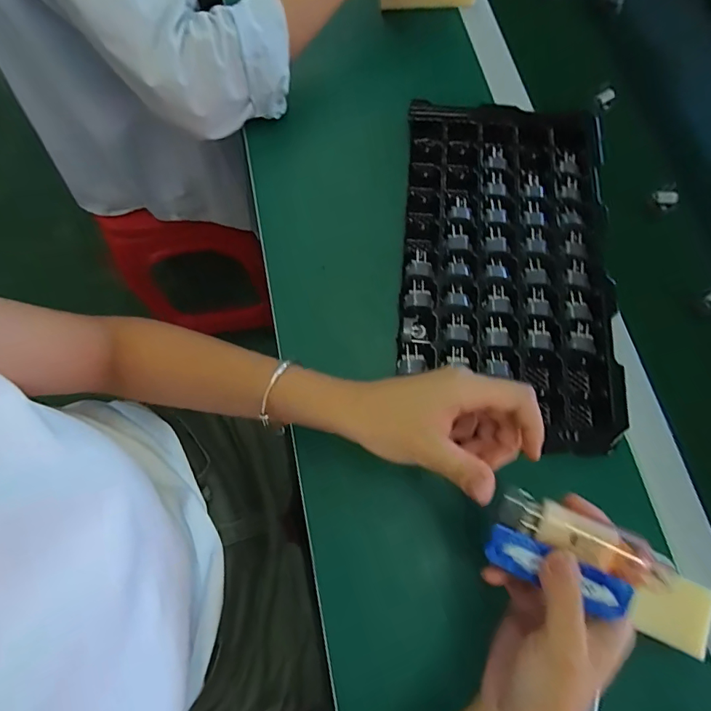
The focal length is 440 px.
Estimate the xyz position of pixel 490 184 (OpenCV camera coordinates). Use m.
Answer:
(0.139, -0.176, 0.455)

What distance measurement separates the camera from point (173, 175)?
68.2 cm

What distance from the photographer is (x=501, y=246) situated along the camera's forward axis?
1.436 feet

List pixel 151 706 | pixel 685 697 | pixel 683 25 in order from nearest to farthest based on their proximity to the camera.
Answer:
pixel 151 706, pixel 685 697, pixel 683 25

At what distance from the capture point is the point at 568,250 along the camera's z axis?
0.43m

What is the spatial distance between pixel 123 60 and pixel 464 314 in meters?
0.39

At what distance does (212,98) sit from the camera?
1.464 ft

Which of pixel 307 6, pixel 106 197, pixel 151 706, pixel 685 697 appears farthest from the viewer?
pixel 106 197

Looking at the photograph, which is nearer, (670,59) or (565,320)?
(565,320)

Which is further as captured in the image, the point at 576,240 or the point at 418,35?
the point at 418,35

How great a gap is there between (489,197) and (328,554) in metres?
0.40

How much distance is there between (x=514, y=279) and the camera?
0.42 meters

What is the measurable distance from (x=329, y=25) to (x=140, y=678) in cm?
64.3

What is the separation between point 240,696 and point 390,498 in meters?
0.26

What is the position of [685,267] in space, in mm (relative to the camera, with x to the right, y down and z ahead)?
(357, -95, 477)

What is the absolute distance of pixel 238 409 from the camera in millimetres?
365

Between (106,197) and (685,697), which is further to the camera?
(106,197)

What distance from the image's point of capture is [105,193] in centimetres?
70.9

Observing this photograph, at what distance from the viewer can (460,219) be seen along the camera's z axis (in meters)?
0.44

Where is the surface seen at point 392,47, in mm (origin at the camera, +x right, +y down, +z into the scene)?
(48, -395, 567)

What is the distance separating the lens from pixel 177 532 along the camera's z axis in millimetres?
319

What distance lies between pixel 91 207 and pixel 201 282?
21.5cm

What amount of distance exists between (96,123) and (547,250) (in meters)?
0.61
